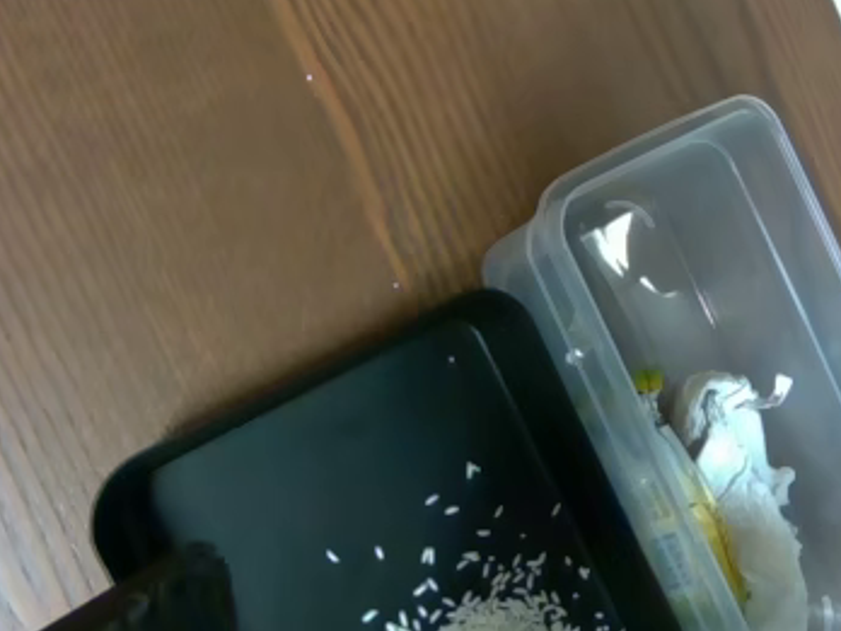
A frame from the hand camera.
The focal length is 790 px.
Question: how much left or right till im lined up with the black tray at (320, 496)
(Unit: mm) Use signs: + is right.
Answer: -95

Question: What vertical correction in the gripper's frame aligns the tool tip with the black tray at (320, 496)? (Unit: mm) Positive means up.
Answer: -152

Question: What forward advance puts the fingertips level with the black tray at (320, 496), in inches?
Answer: 7.7

